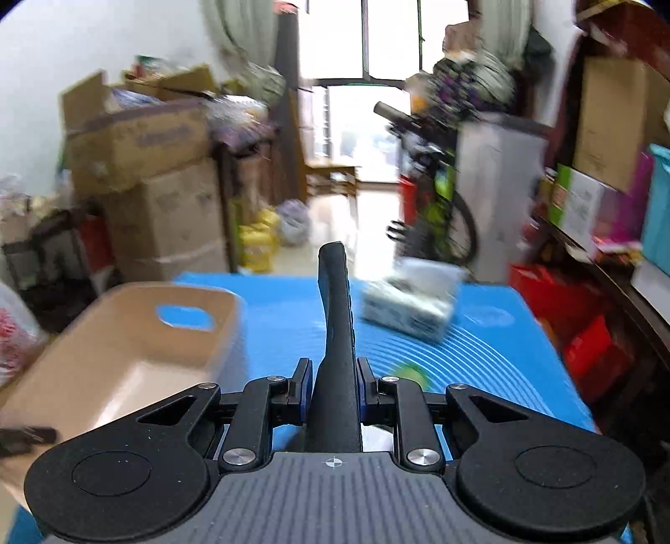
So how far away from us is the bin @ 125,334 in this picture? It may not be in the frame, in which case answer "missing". Approximately 35.3 cm
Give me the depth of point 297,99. Approximately 179.1 cm
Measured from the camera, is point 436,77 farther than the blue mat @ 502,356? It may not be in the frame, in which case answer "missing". Yes
